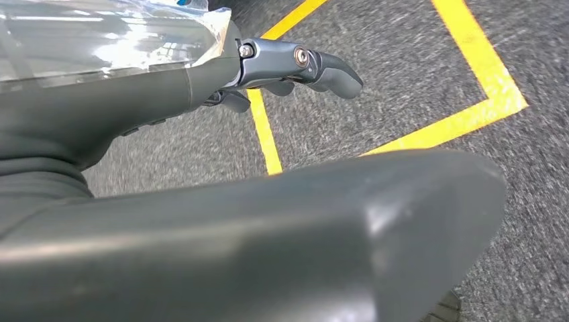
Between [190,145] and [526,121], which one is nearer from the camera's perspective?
[526,121]

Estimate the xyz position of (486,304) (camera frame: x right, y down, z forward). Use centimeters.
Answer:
(24.6, 17.2, 35.0)

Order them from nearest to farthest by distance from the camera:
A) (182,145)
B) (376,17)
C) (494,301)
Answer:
(494,301)
(376,17)
(182,145)

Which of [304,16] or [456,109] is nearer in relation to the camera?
[456,109]

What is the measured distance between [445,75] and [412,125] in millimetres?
83

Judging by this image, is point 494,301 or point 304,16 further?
point 304,16

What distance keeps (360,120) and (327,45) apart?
6.24 inches

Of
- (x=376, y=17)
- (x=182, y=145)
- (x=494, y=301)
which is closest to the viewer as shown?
(x=494, y=301)

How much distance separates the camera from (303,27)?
0.551m

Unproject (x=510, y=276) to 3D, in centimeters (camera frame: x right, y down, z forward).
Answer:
(27.1, 13.5, 34.4)

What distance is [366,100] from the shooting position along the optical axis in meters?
0.468

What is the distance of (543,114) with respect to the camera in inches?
13.89

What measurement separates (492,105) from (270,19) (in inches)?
17.06

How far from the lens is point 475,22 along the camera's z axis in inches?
16.07

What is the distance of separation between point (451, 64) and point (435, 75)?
0.083 ft

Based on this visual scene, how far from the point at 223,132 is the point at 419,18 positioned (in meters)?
0.412

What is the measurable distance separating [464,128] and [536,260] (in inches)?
7.05

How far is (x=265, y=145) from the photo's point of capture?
0.555 metres

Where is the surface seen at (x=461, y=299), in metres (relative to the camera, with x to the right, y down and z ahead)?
(0.222, 0.172, 0.362)

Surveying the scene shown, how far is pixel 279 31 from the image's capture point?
0.578 metres

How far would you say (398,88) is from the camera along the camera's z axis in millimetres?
445

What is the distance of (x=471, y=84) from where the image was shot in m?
0.397

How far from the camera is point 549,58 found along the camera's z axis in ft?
1.180
